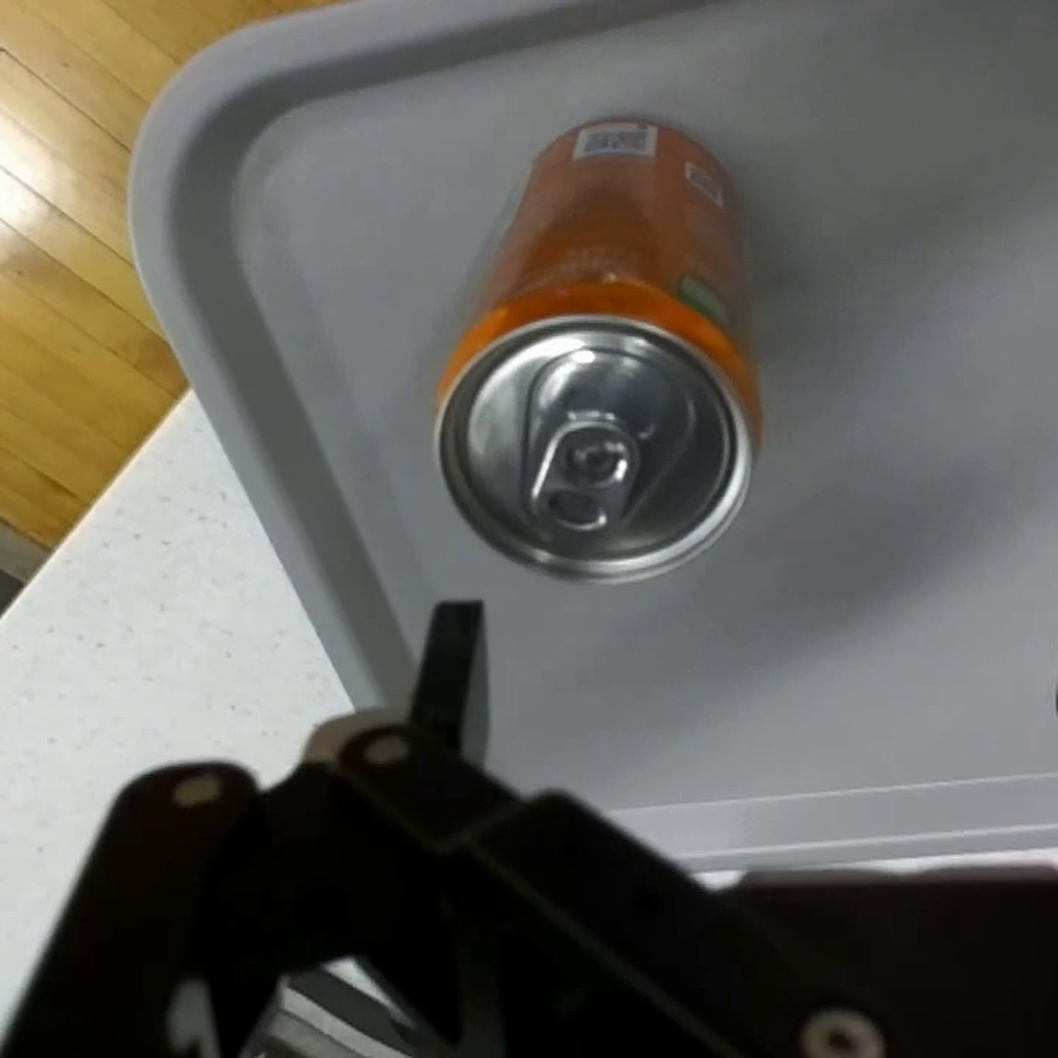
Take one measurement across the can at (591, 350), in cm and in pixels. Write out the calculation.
True span ≈ 4.8 cm
Edges: (453, 350), (747, 350)
Span in pixels = 747 - 453 = 294 px
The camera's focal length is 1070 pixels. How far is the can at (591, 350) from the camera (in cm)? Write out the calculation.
Distance from the camera = focal length * true span / span in pixels = 1070 * 4.8 / 294 = 17.5 cm
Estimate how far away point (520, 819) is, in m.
0.094
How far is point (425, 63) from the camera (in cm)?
24.2
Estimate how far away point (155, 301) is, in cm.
27.1
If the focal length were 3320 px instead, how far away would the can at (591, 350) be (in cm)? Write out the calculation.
Distance from the camera = focal length * true span / span in pixels = 3320 * 4.8 / 294 = 54.2 cm
